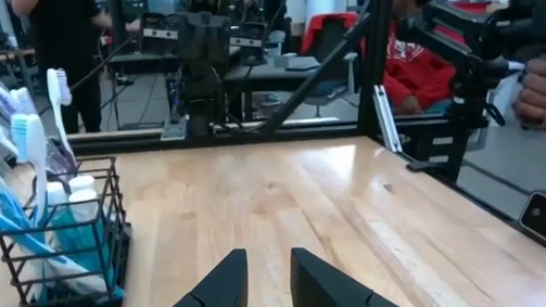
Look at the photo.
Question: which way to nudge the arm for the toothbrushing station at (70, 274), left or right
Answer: left

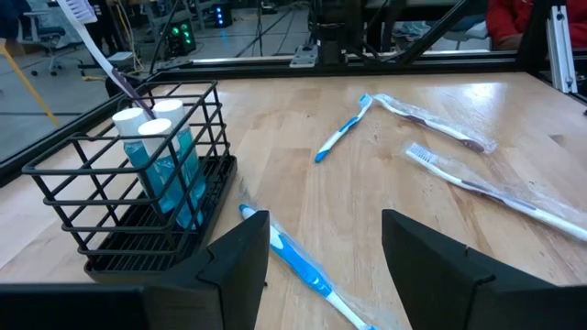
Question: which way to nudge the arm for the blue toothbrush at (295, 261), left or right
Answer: left

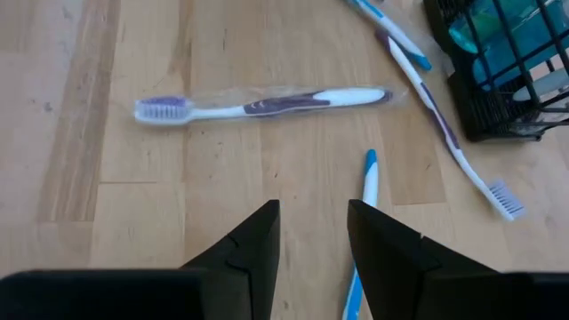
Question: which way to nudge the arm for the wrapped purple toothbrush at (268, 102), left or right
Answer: left

